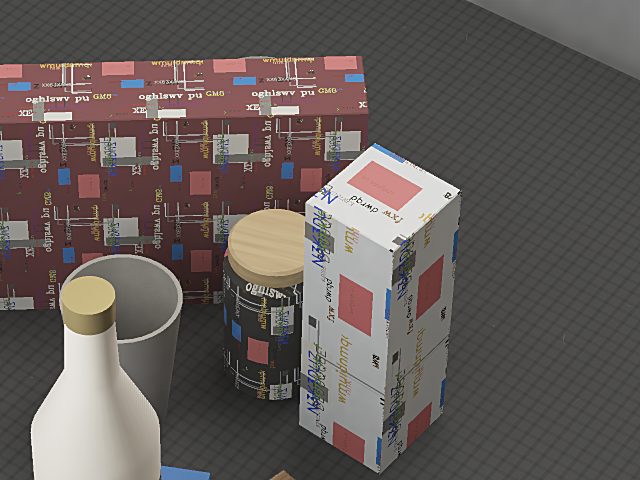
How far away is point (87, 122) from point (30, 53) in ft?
1.092

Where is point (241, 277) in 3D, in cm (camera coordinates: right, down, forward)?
(-5.2, 2.5, 179.5)

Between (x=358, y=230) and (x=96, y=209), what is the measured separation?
0.813ft

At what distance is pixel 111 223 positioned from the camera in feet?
6.124

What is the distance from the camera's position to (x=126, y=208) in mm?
1857

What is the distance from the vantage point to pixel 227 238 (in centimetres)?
188.4

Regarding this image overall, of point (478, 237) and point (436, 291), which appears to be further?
point (478, 237)

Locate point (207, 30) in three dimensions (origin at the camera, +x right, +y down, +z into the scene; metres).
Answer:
(-0.089, -0.166, 2.141)

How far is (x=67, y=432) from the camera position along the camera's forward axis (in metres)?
1.564

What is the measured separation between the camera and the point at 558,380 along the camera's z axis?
1.887 metres

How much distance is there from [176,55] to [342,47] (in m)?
0.131

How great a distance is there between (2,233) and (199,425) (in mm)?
190

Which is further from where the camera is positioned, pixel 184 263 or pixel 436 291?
pixel 184 263

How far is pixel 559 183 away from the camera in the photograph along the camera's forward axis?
2.027 metres

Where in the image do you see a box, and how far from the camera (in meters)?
[377, 305], 1.714 meters

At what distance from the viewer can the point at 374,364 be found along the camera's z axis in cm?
175.3

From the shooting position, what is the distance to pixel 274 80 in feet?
6.004
